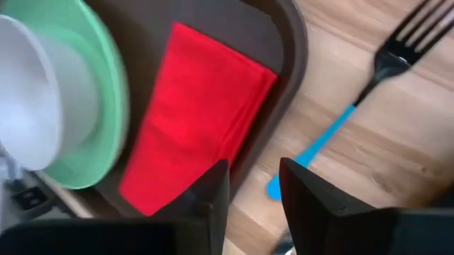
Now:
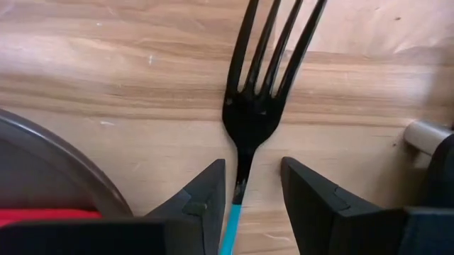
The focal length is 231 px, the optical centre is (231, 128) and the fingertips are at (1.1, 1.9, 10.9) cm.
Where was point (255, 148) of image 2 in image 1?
[382, 77]
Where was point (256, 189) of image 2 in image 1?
[368, 109]
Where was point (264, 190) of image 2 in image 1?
[373, 112]
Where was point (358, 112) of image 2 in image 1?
out of view
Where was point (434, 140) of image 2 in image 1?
out of view
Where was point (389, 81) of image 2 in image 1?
out of view
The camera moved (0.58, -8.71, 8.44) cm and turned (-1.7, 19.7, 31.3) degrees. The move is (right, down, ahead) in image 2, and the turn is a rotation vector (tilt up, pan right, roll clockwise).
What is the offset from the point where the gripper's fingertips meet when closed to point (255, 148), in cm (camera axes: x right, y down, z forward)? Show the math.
Same point in image 1: (382, 77)
Lens distortion: small
Corrected for the turn = (382, 77) rotated by (1.7, -19.7, -31.3) degrees = (248, 33)
Parallax in y = 33 − 148 = -115 px
Pixels from centre = 33 − 128 = -95 px
Depth = (focal length × move down − pixels from centre × move ahead) ÷ parallax = (231 × (-8.71) − (-95) × 8.44) ÷ (-115) = (-2012.01 − (-801.8)) ÷ (-115) = -1210.21 ÷ (-115) = 10.5 cm
Right of the camera = (x − centre x) × depth ÷ focal length = (255 − 231) × 10.5 ÷ 231 = 1.1 cm
Down from the camera = (y − centre y) × depth ÷ focal length = (148 − 128) × 10.5 ÷ 231 = 0.9 cm
Offset = (right, down, depth) − fingertips = (1.1, 0.9, 10.5) − (1.1, 1.9, 10.9) = (0.0, -1.0, -0.4) cm
Between the fingers? maybe
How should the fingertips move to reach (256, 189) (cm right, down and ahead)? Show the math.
Same point in image 1: (368, 109)
Lens distortion: small
Corrected for the turn = (368, 109) rotated by (1.7, -19.7, -31.3) degrees = (253, 64)
Parallax in y = 64 − 189 = -125 px
Pixels from centre = 64 − 128 = -64 px
Depth = (focal length × move down − pixels from centre × move ahead) ÷ parallax = (231 × (-8.71) − (-64) × 8.44) ÷ (-125) = (-2012.01 − (-540.16)) ÷ (-125) = -1471.85 ÷ (-125) = 11.8 cm
Right of the camera = (x − centre x) × depth ÷ focal length = (256 − 231) × 11.8 ÷ 231 = 1.3 cm
Down from the camera = (y − centre y) × depth ÷ focal length = (189 − 128) × 11.8 ÷ 231 = 3.1 cm
Offset = (right, down, depth) − fingertips = (1.3, 3.1, 11.8) − (1.1, 1.9, 10.9) = (0.2, 1.2, 0.9) cm
Between the fingers? maybe
